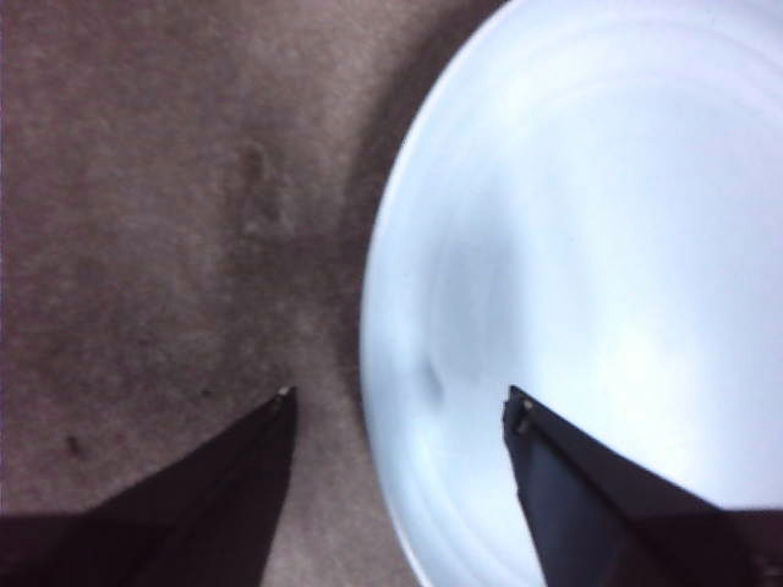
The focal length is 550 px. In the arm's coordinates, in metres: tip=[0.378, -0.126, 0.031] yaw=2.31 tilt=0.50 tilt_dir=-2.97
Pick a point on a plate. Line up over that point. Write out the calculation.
Plate: pixel (587, 245)
Going straight down, the gripper lands at: (388, 417)
Offset right in the image: about 0.060 m
Offset up in the image: about 0.045 m
Image right, in the arm's axes = (cos(yaw), sin(yaw)) = (cos(2.31), sin(2.31)) = (-0.674, 0.739)
Image up, in the arm's axes = (-sin(yaw), cos(yaw)) = (-0.739, -0.674)
Move = offset right * image right + offset up * image up = 0.060 * (-0.674, 0.739) + 0.045 * (-0.739, -0.674) = (-0.074, 0.014) m
New position = tip + move = (0.378, -0.126) + (-0.074, 0.014) = (0.304, -0.112) m
Distance to move = sqrt((-0.074)^2 + 0.014^2) = 0.075 m
Lined up before the move (within 0.02 m)? 0.075 >= 0.02, so no
